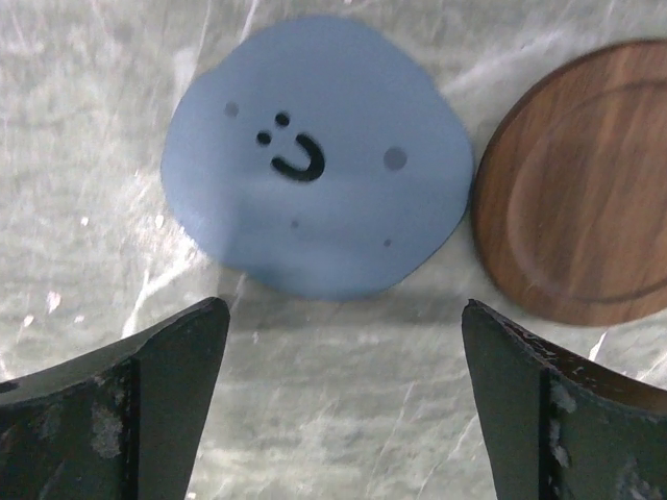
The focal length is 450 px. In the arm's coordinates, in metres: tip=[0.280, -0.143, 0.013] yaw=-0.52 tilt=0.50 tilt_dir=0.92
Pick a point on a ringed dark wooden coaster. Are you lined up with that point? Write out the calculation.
Ringed dark wooden coaster: at (626, 169)
Where the gripper would land: (341, 300)
Offset right in the image ≈ 0.084 m
Offset up in the image ≈ 0.047 m
Image right, in the arm's axes = (cos(yaw), sin(yaw)) = (cos(-0.52), sin(-0.52)) = (0.868, -0.497)
Image up, in the arm's axes = (-sin(yaw), cos(yaw)) = (0.497, 0.868)
Move = offset right × image right + offset up × image up = 0.084 × (0.868, -0.497) + 0.047 × (0.497, 0.868) = (0.096, -0.001) m
Goal = tip + move = (0.280, -0.143) + (0.096, -0.001) = (0.376, -0.144) m
Distance to move = √(0.096² + (-0.001)²) = 0.096 m
Lined up (within 0.02 m)? 0.096 ≥ 0.02, so no
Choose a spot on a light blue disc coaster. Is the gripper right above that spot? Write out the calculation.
Light blue disc coaster: at (320, 161)
Where the gripper would land: (341, 300)
Offset right in the image ≈ -0.005 m
Offset up in the image ≈ 0.048 m
Image right, in the arm's axes = (cos(yaw), sin(yaw)) = (cos(-0.52), sin(-0.52)) = (0.868, -0.497)
Image up, in the arm's axes = (-sin(yaw), cos(yaw)) = (0.497, 0.868)
Move = offset right × image right + offset up × image up = -0.005 × (0.868, -0.497) + 0.048 × (0.497, 0.868) = (0.020, 0.044) m
Goal = tip + move = (0.280, -0.143) + (0.020, 0.044) = (0.300, -0.099) m
Distance to move = √(0.020² + 0.044²) = 0.048 m
Lined up (within 0.02 m)? 0.048 ≥ 0.02, so no
